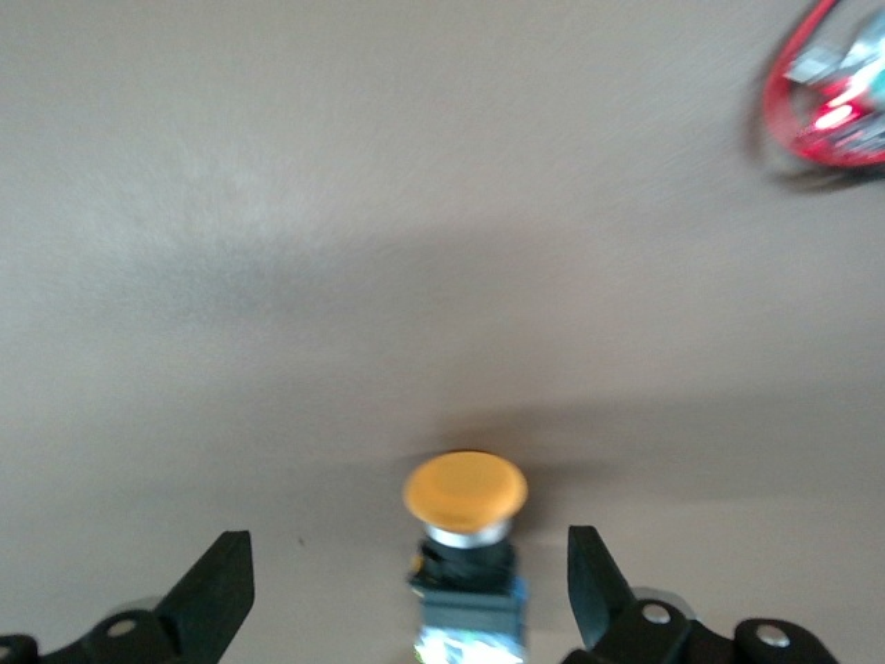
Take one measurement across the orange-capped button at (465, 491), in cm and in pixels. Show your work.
True size ≈ 2.9 cm
Edge pixels: (465, 451), (465, 534)
Size in the image = 534 − 451 = 83 px
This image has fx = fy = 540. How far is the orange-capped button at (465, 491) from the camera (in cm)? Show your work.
Distance from the camera = focal length × true size ÷ size in the image = 540 × 2.9 ÷ 83 = 18.9 cm
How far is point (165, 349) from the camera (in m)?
0.205
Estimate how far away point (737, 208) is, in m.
0.159
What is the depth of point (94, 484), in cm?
22.8
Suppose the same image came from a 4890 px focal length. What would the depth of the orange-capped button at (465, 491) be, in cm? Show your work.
Distance from the camera = focal length × true size ÷ size in the image = 4890 × 2.9 ÷ 83 = 170.9 cm
